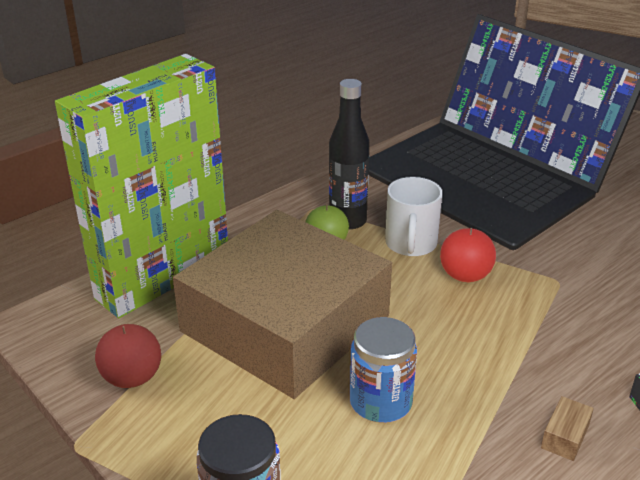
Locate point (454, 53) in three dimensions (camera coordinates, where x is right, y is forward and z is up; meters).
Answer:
(0.593, 3.751, 0.823)

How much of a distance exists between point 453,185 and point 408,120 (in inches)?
73.82

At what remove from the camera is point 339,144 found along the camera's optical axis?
1235mm

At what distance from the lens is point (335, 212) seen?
1.245 meters

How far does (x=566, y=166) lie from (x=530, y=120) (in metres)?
0.104

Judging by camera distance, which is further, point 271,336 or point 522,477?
point 271,336

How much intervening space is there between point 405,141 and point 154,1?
100.99 inches

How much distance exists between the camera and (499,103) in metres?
1.492

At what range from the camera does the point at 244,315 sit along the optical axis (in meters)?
1.006

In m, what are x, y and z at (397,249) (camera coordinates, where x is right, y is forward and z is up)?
(0.115, 1.259, -0.014)

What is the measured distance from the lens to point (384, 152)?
4.874 ft

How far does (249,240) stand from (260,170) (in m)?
1.818

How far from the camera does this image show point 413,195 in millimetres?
1285

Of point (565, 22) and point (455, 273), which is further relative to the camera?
point (565, 22)

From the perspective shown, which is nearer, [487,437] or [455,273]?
[487,437]

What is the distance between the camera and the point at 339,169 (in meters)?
1.255

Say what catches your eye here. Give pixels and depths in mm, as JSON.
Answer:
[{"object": "box", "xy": [282, 300], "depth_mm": 1028}, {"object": "block", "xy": [567, 428], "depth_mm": 943}]

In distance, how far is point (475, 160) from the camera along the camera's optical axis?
57.51 inches
